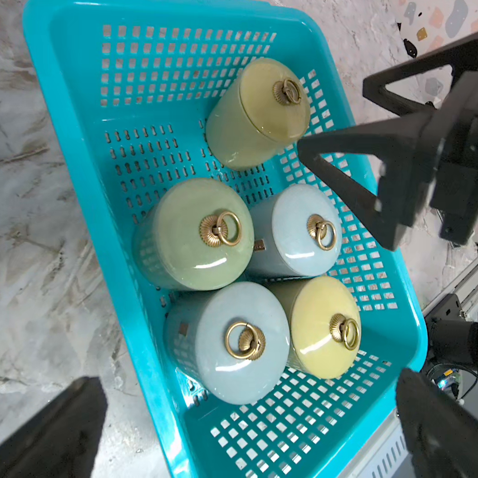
Getting the TCP in line with the turquoise basket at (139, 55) takes 89 millimeters left and 85 millimeters up.
Projected onto the approach axis, the distance from the fingertips to the turquoise basket comes to 207 millimeters.
